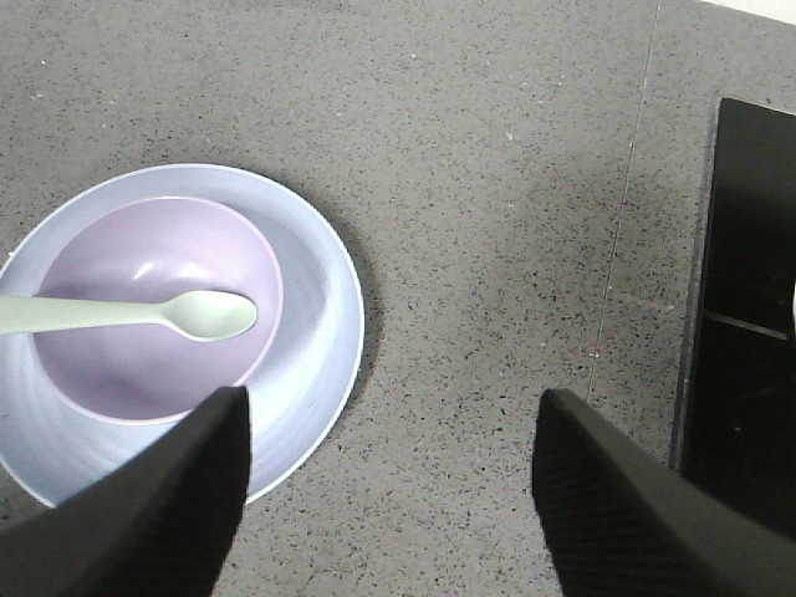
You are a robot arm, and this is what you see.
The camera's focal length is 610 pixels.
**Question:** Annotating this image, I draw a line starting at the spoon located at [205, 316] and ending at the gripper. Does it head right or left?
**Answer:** Right

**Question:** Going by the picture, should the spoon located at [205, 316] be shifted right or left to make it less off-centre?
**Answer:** Right

